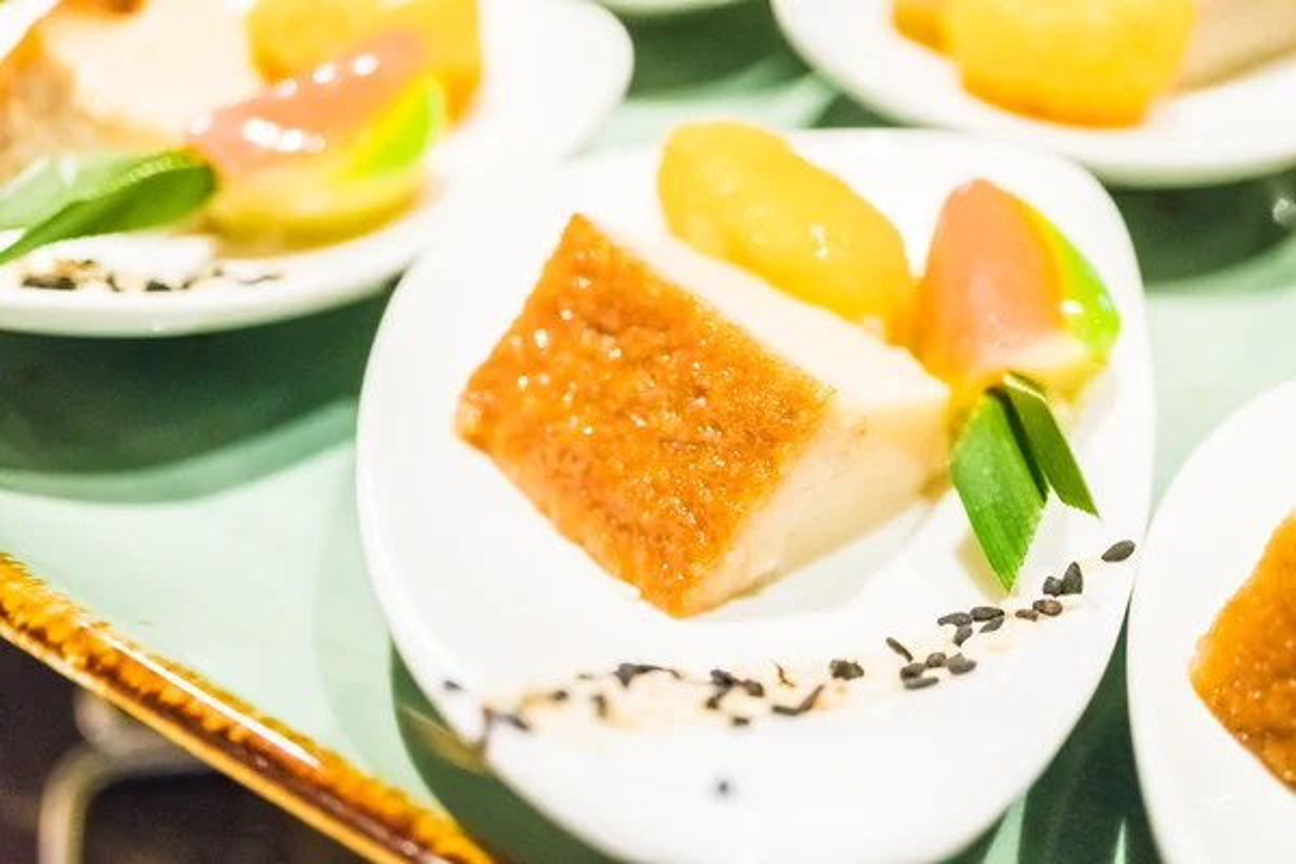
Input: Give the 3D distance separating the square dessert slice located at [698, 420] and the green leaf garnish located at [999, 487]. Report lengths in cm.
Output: 3 cm
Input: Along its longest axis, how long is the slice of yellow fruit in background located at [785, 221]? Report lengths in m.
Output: 0.03 m
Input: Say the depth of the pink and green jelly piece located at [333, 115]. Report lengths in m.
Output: 0.25 m
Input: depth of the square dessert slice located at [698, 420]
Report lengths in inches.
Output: 9 in
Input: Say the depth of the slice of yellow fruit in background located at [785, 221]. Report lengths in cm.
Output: 23 cm
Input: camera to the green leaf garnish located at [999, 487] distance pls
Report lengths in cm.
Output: 21 cm
